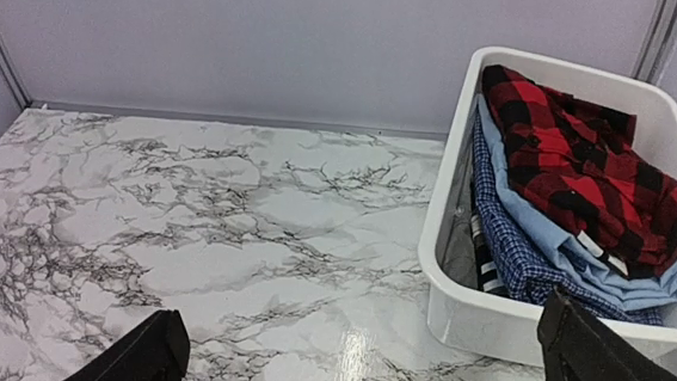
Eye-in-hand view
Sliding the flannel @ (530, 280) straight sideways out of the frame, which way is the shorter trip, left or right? right
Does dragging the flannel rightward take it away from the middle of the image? yes
